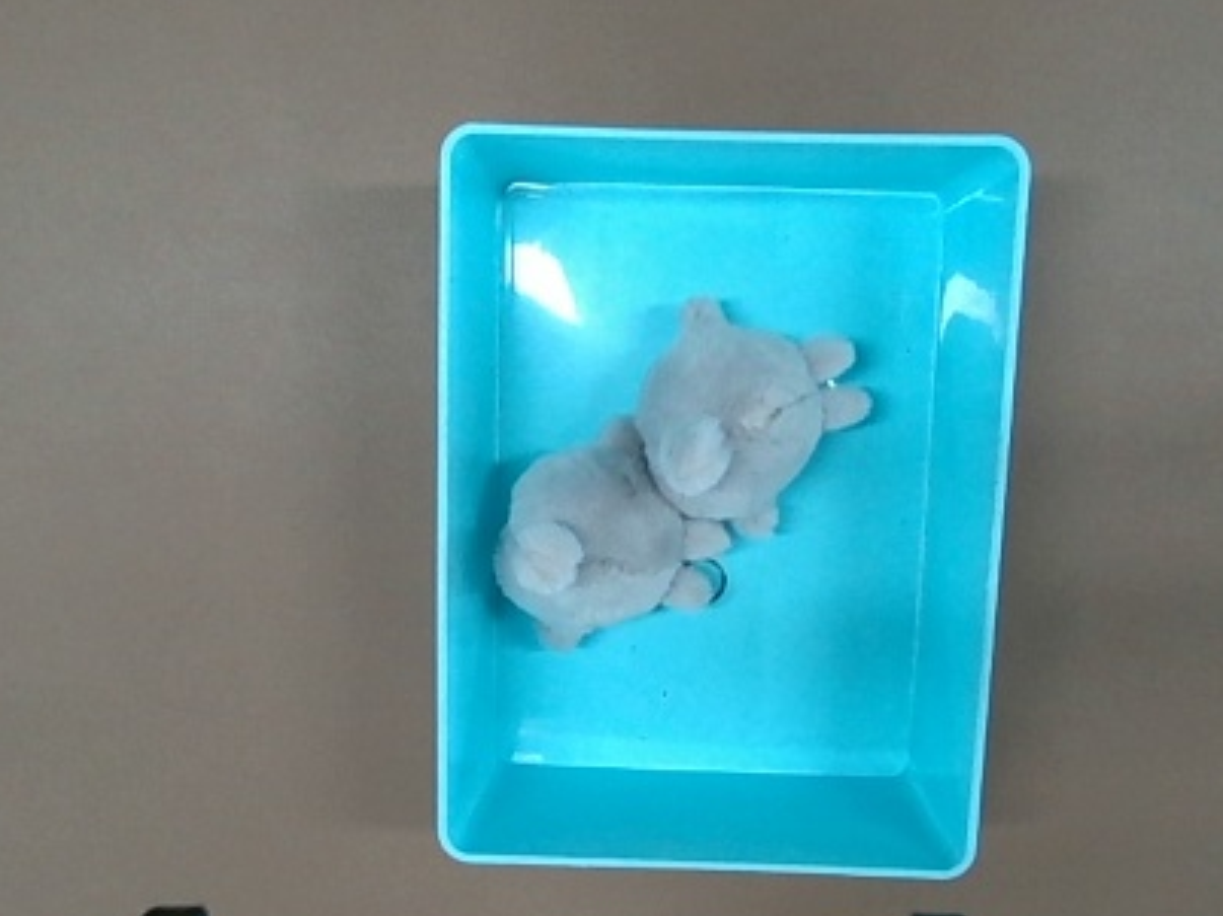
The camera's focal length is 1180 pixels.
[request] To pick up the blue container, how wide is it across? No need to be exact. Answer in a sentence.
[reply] The blue container measures 25 cm across.
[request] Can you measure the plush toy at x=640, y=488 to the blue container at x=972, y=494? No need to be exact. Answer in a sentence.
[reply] The 3D distance between the plush toy and the blue container comes to 15 cm.
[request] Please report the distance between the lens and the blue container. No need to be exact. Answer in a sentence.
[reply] As far as I can tell, the blue container is 54 cm from the camera.
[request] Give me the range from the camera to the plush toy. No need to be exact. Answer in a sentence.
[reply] In camera coordinates, the plush toy has a depth of 55 cm.
